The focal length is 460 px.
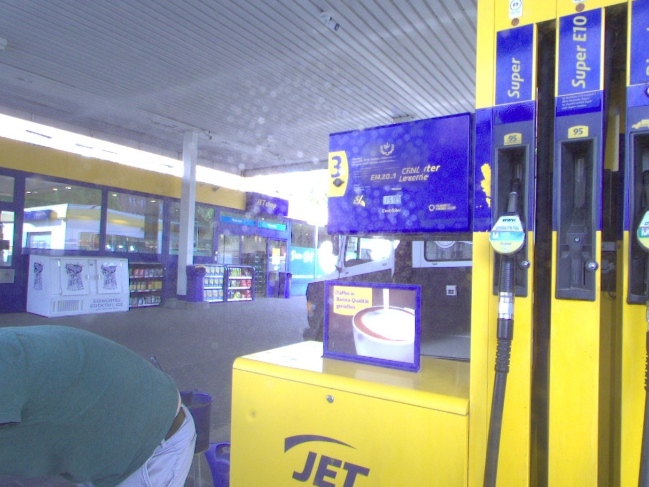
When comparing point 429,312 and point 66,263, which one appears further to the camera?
point 66,263

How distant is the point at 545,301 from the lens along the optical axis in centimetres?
478

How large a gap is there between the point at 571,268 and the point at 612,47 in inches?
22.9

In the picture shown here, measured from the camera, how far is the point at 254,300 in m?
15.2

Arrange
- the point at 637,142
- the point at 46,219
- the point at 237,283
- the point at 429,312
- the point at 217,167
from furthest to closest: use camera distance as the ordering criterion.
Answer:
the point at 217,167 > the point at 237,283 > the point at 46,219 > the point at 429,312 > the point at 637,142

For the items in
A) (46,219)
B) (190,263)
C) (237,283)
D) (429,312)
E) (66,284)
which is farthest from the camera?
(237,283)

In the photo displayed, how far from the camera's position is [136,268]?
11.5 meters

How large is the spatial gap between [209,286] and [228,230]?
2.03m

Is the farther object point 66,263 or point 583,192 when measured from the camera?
point 66,263

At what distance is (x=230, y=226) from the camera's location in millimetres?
14936

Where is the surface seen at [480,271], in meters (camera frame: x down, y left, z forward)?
(0.08, -0.48, 1.43)

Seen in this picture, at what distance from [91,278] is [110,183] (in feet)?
8.18

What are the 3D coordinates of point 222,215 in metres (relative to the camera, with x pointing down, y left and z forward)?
(-0.85, 3.26, 14.63)

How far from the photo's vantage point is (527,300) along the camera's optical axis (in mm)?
4888

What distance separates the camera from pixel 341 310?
620 cm

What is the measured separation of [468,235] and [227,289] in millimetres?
13161

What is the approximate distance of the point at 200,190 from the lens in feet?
45.1

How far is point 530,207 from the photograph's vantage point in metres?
1.36

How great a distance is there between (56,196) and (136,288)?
15.2ft

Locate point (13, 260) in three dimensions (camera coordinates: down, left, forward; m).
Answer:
(0.35, 6.50, 9.59)

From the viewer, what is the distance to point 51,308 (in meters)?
9.30

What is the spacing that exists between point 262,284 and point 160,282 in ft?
25.0

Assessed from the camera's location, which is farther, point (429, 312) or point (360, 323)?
point (360, 323)
